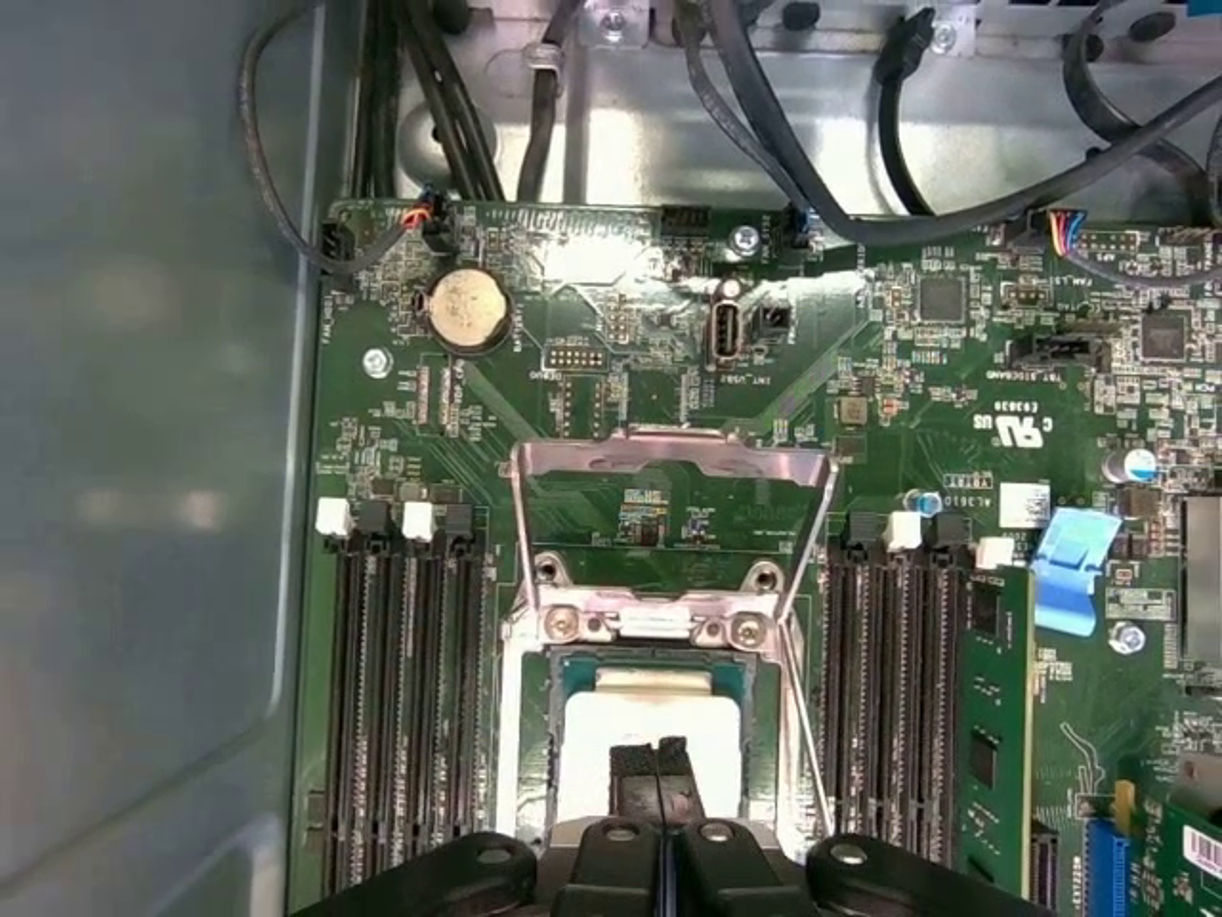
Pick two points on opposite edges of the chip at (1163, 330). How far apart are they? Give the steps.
True size ≈ 1.3 cm
Edges: (1163, 312), (1163, 360)
Apparent size = 360 - 312 = 48 px
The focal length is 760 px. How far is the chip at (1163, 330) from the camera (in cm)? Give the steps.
Depth = focal length · true size / apparent size = 760 · 1.3 / 48 = 20.6 cm
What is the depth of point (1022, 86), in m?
0.213
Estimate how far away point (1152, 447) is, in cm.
19.4
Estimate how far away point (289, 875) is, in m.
0.190
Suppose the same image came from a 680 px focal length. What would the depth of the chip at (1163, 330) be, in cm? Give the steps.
Depth = focal length · true size / apparent size = 680 · 1.3 / 48 = 18.4 cm
